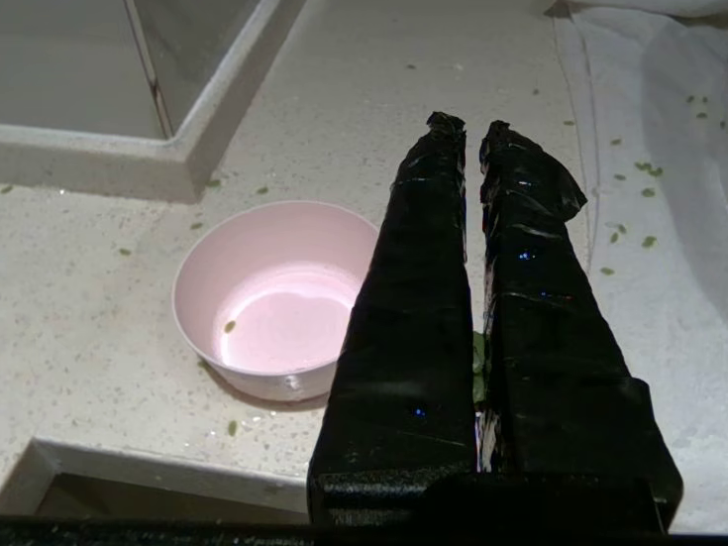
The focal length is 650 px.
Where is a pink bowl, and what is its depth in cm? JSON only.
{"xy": [272, 272], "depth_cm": 38.8}
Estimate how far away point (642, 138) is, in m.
0.497
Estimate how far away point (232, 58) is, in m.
0.500
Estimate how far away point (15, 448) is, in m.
0.320
